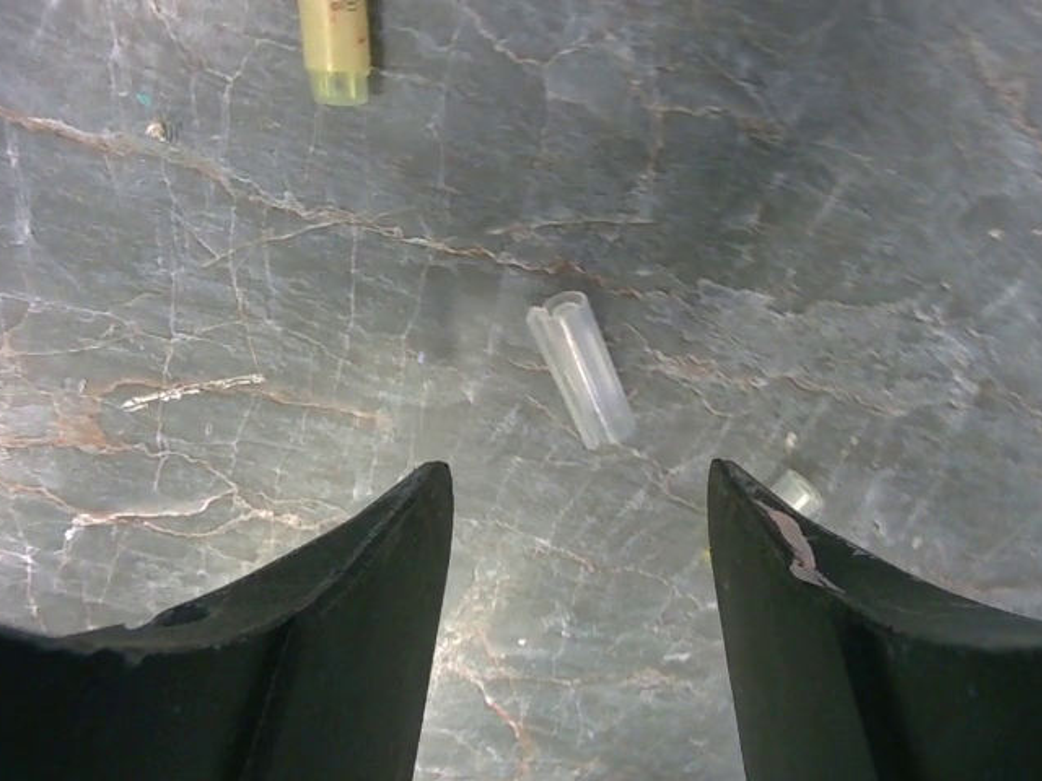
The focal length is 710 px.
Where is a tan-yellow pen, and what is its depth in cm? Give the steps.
Location: (332, 80)
Opposite edges: (304, 54), (369, 49)
Size in pixels = √((369 − 304)² + (54 − 49)²) = 65 px
Physical size ≈ 1.1 cm
Distance from the camera = focal length × physical size ÷ size in pixels = 710 × 1.1 ÷ 65 = 12.0 cm
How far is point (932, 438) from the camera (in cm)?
21.0
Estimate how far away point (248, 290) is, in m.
0.152
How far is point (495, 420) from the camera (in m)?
0.181
